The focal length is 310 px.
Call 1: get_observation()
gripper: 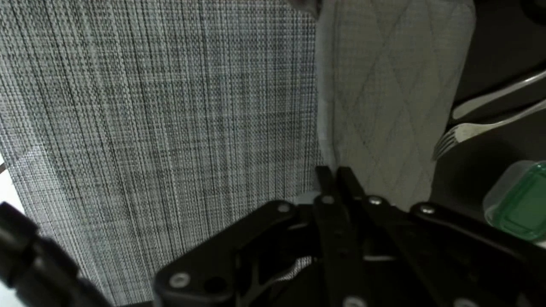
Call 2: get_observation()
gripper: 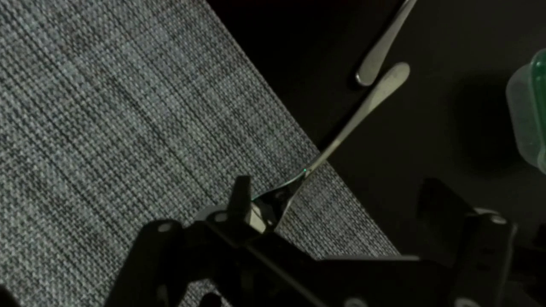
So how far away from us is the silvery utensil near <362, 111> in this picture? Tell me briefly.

Depth: 19.7 cm.

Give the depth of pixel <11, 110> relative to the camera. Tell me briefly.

Maybe 14.3 cm.

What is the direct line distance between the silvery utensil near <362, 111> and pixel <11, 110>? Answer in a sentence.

My estimate is 18.4 cm.

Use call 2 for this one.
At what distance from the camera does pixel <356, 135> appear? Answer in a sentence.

That's 19.5 cm.

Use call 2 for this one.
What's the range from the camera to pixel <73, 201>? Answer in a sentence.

It's about 14.7 cm away.

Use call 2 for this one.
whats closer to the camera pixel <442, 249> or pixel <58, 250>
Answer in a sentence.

That would be pixel <58, 250>.

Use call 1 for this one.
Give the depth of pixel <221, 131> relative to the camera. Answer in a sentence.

That's 26.0 cm.

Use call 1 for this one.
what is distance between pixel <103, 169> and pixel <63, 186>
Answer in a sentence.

They're about 3.4 cm apart.

